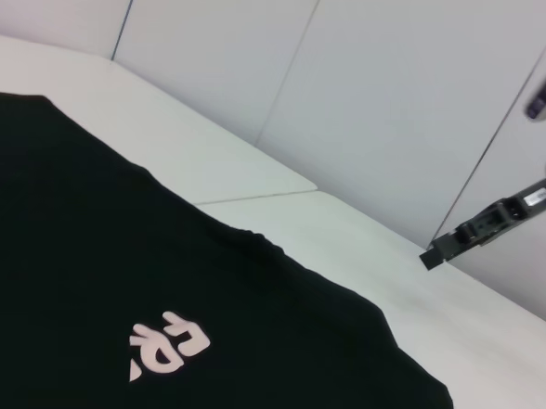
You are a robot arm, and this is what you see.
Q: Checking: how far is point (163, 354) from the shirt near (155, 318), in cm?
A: ~4.1 cm
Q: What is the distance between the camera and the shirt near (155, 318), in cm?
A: The depth is 43.2 cm.
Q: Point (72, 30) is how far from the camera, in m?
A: The camera is 1.106 m from point (72, 30).
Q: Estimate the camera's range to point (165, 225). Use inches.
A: About 23.0 in from the camera.
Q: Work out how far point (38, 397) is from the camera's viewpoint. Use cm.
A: About 31.5 cm from the camera.
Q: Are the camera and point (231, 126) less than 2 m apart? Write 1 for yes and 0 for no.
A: 1
